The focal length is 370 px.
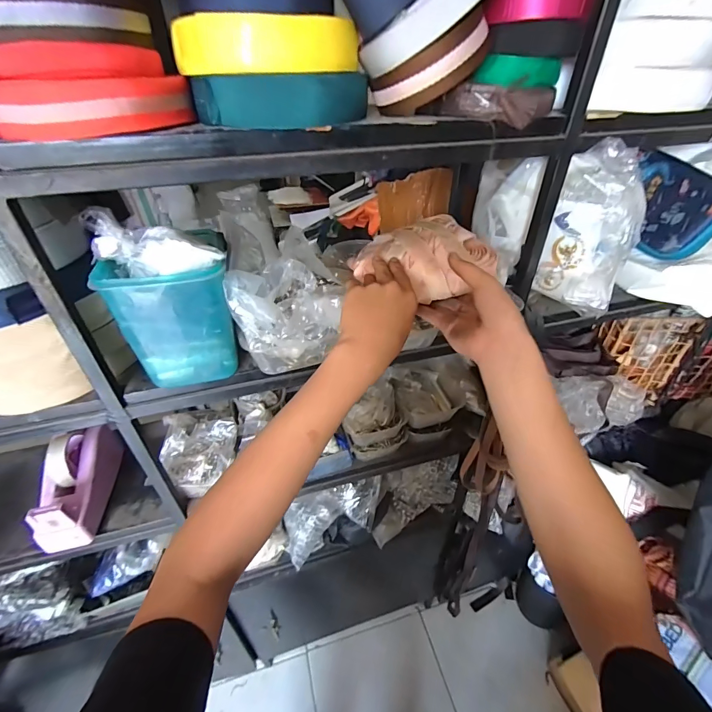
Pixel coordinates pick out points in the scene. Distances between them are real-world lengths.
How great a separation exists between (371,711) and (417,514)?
0.776 meters

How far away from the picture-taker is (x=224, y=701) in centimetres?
113.3

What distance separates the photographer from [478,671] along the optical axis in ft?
3.858

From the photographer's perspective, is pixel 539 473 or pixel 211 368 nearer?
pixel 539 473

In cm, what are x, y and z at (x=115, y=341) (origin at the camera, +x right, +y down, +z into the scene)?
(-30.0, -1.8, 46.2)

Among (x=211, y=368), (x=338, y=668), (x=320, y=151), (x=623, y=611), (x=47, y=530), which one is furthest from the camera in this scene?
(x=338, y=668)

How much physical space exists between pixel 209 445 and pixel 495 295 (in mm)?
530

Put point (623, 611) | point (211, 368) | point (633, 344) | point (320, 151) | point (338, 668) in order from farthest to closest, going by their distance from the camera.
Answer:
point (338, 668) > point (633, 344) > point (211, 368) > point (320, 151) > point (623, 611)

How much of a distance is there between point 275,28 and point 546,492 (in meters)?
0.445

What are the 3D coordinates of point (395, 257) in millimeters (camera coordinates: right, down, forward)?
(49, -121, 455)

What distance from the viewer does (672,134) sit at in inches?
18.24

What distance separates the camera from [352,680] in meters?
1.176

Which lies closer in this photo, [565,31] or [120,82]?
[120,82]

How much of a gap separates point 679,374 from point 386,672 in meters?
1.213

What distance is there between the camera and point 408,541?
1.335m

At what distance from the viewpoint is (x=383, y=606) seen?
4.269 ft

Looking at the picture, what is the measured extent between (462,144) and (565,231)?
7.79 inches

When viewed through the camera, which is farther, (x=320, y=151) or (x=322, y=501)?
(x=322, y=501)

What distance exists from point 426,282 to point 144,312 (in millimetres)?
310

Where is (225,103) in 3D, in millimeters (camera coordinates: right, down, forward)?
(-118, -228, 334)

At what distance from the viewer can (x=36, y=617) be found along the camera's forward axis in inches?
26.28

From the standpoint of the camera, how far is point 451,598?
3.900 ft

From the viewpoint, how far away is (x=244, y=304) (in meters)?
0.401
